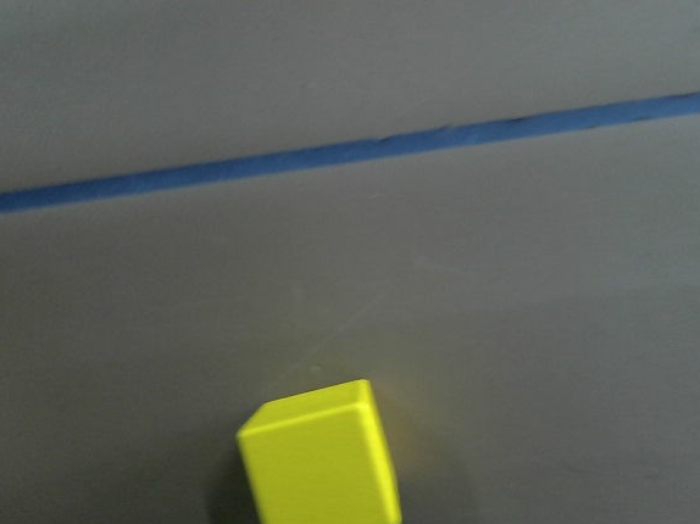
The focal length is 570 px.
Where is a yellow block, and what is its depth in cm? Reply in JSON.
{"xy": [314, 450], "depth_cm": 23.1}
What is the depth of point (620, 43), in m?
0.274
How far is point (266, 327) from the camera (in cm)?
28.2
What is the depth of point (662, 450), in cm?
27.1
